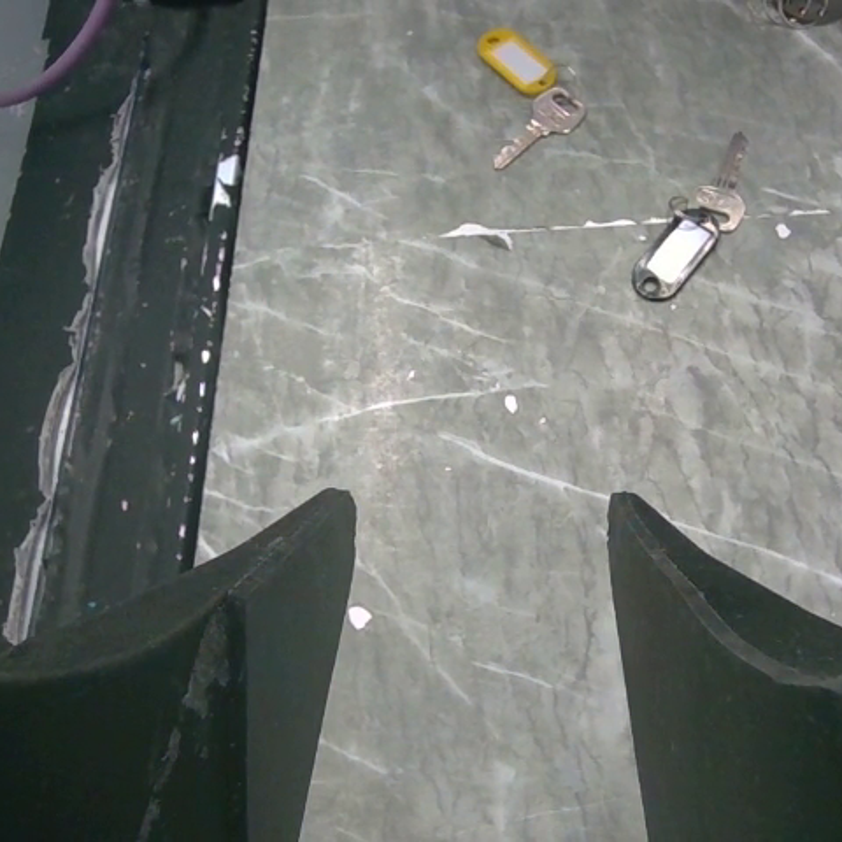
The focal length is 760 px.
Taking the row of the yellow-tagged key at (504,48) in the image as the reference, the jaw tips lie below it.
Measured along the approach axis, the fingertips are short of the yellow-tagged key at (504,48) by 306 millimeters.
